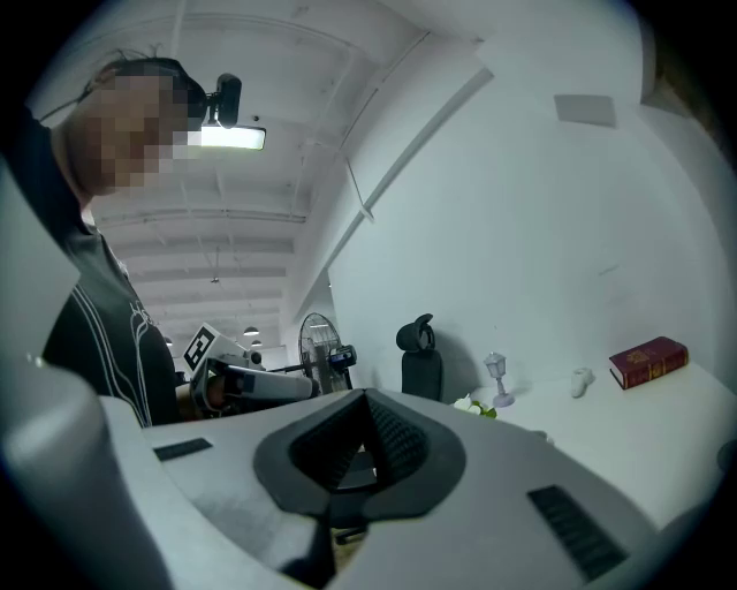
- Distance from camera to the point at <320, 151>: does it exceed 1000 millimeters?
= yes
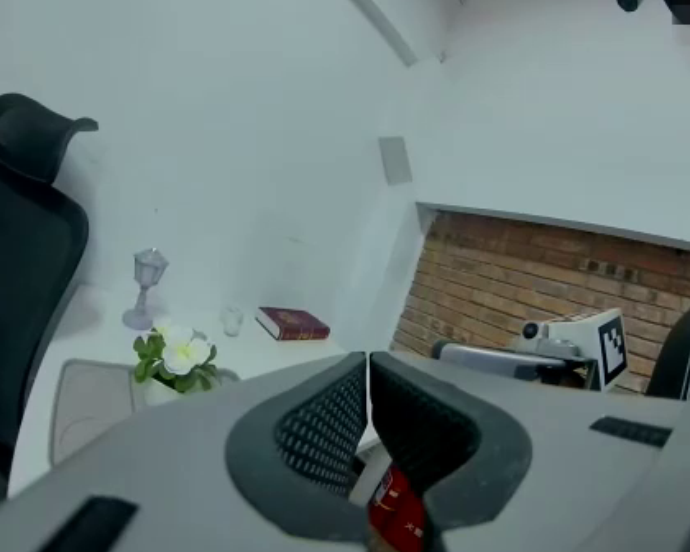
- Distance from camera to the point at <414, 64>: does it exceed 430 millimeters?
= yes
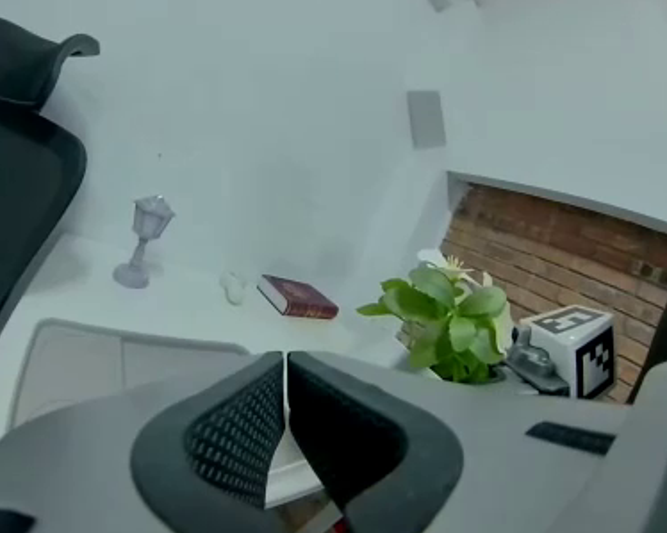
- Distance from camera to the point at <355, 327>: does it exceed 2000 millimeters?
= no
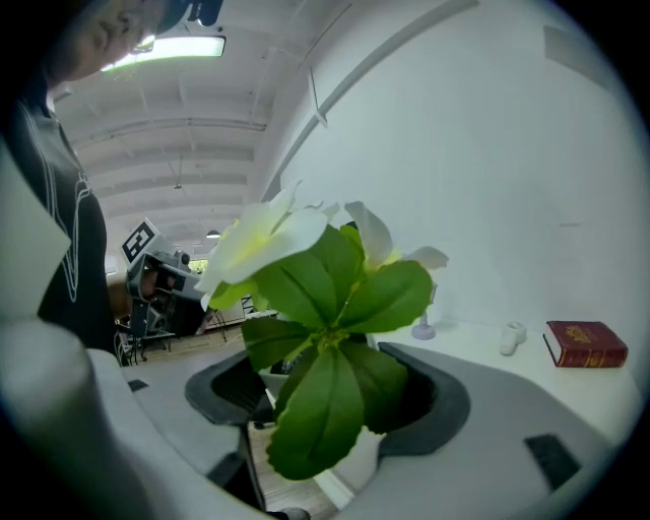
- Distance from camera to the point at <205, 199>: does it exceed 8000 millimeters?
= no
